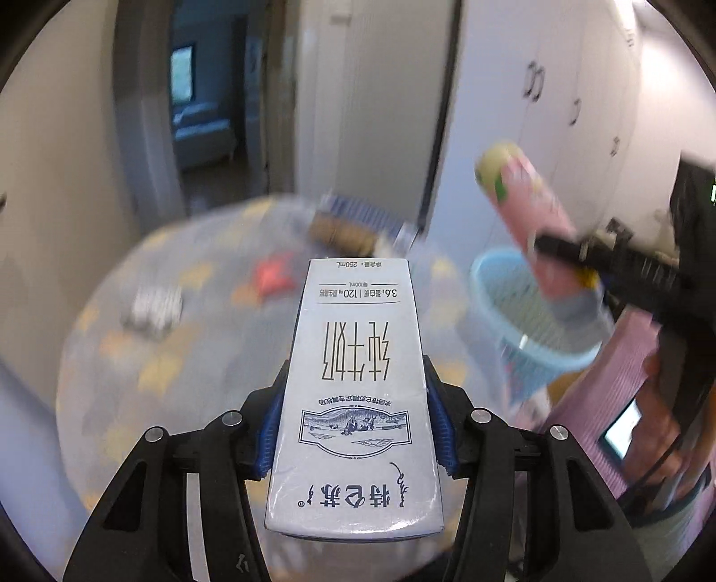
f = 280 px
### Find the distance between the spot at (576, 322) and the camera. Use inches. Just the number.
5.6

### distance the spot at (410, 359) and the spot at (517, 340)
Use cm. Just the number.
28.2

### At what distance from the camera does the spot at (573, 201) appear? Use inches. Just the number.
43.8

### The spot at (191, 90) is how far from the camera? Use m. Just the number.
3.103

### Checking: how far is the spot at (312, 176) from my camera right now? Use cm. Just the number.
107.8

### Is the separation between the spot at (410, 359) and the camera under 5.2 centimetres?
no

